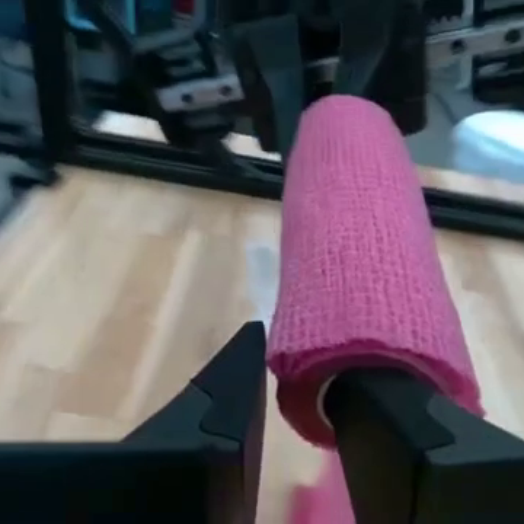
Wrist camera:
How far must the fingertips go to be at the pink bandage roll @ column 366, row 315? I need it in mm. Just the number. 28
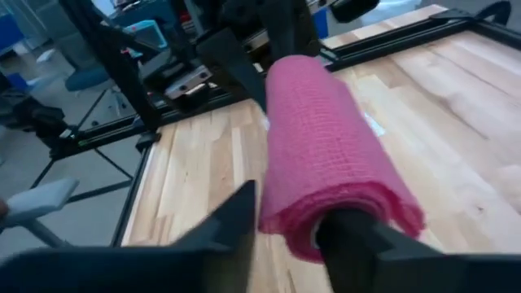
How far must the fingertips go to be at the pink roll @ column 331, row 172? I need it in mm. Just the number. 34
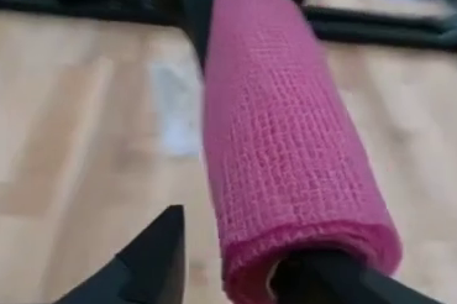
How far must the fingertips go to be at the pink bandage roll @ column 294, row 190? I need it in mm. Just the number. 35
